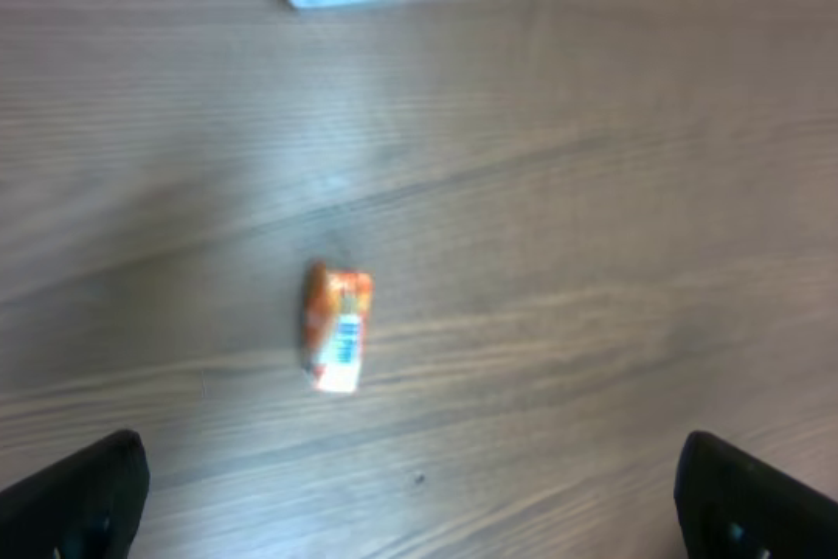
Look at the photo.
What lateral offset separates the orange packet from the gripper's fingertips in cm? 3.6 cm to the left.
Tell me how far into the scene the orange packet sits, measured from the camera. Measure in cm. 29.6 cm.
